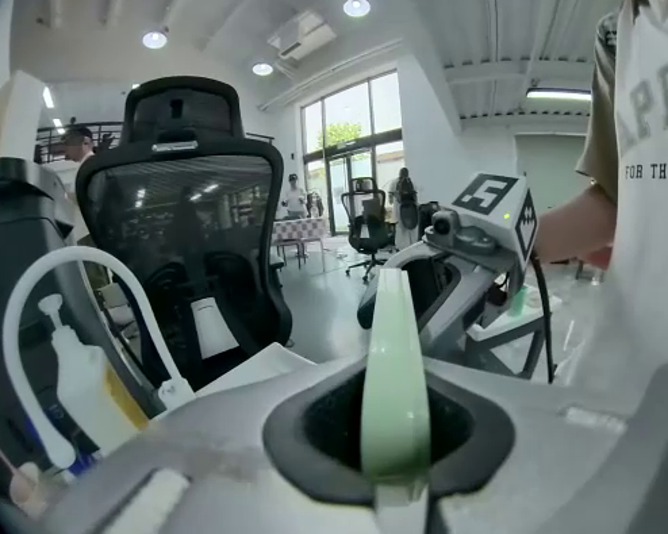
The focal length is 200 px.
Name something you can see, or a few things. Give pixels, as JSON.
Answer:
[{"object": "shared soap dish", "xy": [137, 526]}]

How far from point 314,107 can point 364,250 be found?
5.557 meters

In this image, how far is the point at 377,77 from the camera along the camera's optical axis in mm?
3873

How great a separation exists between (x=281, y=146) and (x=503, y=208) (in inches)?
276.22

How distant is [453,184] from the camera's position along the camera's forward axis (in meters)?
3.368

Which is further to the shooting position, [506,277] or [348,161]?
[348,161]

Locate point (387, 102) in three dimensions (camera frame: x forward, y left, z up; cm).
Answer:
(392.5, -113.1, 399.0)

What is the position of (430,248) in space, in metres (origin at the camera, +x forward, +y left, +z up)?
(0.193, -0.099, 0.019)

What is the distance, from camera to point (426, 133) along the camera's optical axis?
339.0cm

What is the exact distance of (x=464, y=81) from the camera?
5.231 ft

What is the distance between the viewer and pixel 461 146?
3090 mm

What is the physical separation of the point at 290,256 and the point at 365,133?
11.680 feet

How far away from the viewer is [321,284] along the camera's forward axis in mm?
2458

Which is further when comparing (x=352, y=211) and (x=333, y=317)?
(x=352, y=211)

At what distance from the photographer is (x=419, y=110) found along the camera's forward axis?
3314mm

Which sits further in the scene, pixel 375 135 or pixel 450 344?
pixel 375 135

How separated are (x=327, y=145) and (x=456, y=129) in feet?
11.490

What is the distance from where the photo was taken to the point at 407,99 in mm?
3382
